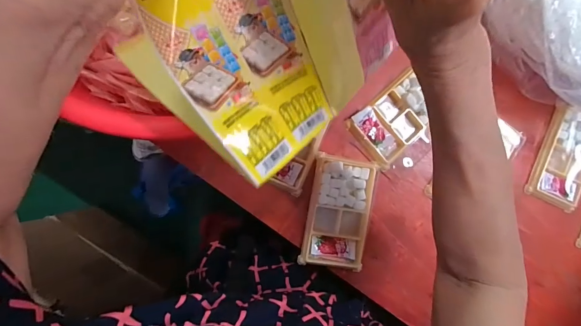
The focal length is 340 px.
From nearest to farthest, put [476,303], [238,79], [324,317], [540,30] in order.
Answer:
1. [238,79]
2. [476,303]
3. [324,317]
4. [540,30]

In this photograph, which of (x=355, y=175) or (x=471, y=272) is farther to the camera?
(x=355, y=175)

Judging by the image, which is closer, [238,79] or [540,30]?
[238,79]

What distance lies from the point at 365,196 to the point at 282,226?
0.11 metres

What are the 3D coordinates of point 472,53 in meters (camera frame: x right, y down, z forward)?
(0.110, -0.066, 0.200)

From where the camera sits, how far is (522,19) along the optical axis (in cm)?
37.7

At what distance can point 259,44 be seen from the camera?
0.22 m

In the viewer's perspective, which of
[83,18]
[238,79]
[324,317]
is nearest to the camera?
[83,18]

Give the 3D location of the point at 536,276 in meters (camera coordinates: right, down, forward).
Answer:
(0.348, 0.162, 0.461)

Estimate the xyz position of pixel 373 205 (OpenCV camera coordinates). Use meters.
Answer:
(0.106, 0.054, 0.427)

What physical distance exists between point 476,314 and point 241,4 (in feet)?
0.89

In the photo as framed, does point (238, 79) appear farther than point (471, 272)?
No

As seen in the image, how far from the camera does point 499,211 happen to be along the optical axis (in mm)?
253

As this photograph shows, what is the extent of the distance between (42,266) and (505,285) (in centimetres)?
64.9

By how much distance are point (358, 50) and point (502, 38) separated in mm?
275

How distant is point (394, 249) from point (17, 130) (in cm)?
38.9

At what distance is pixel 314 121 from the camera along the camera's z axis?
0.888ft

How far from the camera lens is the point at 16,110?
0.607ft

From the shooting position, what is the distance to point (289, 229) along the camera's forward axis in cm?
41.8

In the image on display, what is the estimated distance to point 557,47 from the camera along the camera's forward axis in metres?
0.35

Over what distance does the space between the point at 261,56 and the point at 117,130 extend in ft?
0.47

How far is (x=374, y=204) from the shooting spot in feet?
1.40

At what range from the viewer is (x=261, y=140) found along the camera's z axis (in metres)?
0.25
